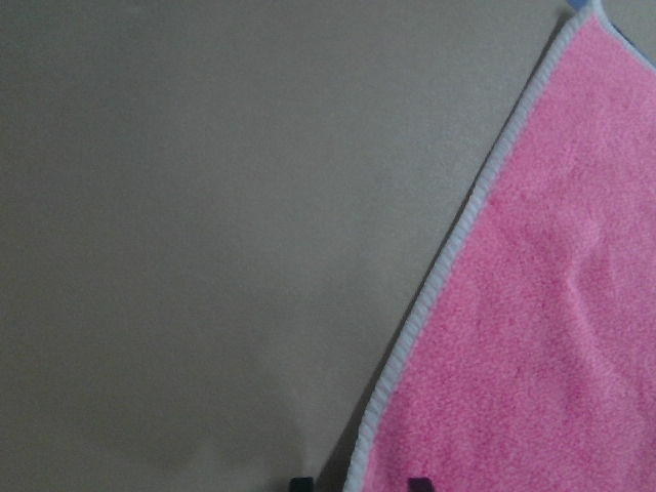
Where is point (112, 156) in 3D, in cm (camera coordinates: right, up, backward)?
(-7.1, 3.0, -15.7)

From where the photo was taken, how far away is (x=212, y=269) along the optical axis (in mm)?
164

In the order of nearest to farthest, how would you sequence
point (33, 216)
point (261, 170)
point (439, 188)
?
point (33, 216) → point (261, 170) → point (439, 188)

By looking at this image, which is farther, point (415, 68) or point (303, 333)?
point (415, 68)

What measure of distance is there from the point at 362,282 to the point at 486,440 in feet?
0.26

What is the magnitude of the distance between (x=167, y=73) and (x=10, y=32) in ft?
0.16

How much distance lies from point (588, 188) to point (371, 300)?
11.8 cm

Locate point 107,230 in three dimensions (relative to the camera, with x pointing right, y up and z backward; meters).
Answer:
(-0.072, 0.006, -0.155)

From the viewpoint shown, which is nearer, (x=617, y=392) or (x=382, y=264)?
(x=382, y=264)

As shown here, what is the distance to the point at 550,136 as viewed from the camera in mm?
211

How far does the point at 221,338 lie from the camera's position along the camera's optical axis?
16.2 cm

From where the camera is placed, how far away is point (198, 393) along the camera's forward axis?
15.8cm

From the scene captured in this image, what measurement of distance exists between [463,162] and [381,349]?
0.08 meters

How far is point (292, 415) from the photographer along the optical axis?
6.58 inches

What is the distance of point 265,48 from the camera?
17.6 centimetres

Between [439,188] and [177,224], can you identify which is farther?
[439,188]

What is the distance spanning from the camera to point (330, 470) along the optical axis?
0.17 meters

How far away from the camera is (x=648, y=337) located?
0.712 ft

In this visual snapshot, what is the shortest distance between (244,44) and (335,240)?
0.08m

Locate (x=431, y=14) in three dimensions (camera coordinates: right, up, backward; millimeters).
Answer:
(43, 98, -199)

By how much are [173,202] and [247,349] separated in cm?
5.6

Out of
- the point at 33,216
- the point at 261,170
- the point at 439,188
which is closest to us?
the point at 33,216

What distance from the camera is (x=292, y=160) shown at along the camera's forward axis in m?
0.18
